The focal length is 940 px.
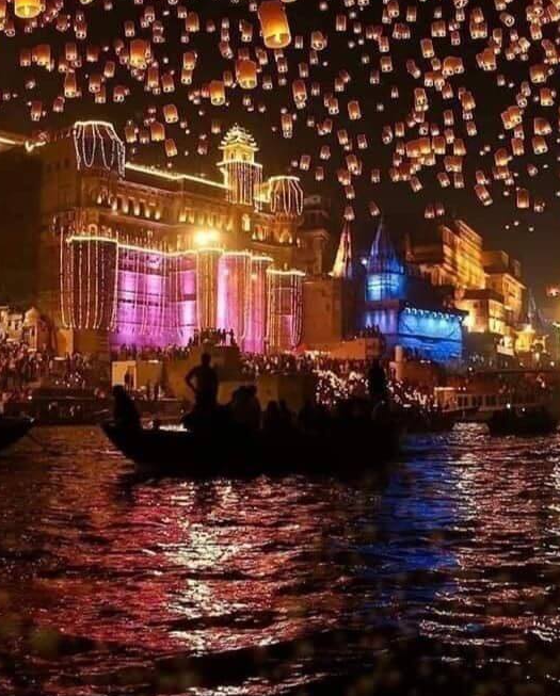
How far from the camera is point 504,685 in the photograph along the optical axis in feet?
16.0

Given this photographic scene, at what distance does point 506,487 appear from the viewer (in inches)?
610

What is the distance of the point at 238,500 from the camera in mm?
13390

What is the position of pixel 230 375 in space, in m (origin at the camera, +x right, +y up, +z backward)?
(-2.58, -1.46, -49.39)

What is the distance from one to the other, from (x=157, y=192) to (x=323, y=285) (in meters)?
16.9

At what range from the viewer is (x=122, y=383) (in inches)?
1969

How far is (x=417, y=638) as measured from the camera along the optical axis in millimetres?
5827

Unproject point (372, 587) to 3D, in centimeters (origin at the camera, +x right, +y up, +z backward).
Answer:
(73, -187, -735)

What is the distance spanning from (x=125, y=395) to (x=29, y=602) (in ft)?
35.0

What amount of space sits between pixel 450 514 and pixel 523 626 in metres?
5.83

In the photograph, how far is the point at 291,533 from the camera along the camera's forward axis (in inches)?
397

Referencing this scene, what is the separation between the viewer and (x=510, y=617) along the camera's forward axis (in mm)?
6337

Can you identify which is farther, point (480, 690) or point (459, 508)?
point (459, 508)

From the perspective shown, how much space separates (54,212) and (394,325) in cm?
2954

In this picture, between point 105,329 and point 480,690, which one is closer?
point 480,690

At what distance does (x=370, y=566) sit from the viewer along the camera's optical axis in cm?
826

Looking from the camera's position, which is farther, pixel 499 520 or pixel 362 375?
pixel 362 375

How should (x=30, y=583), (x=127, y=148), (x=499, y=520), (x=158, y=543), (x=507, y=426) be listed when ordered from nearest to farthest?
1. (x=30, y=583)
2. (x=158, y=543)
3. (x=499, y=520)
4. (x=507, y=426)
5. (x=127, y=148)

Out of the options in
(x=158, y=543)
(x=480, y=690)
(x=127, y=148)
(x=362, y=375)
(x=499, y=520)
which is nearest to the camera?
(x=480, y=690)

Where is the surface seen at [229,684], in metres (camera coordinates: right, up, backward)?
(-0.26, -1.76, -4.93)

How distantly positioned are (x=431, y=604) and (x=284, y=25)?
17696 millimetres

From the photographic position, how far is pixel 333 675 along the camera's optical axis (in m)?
5.11

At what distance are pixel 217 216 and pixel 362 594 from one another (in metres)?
66.3
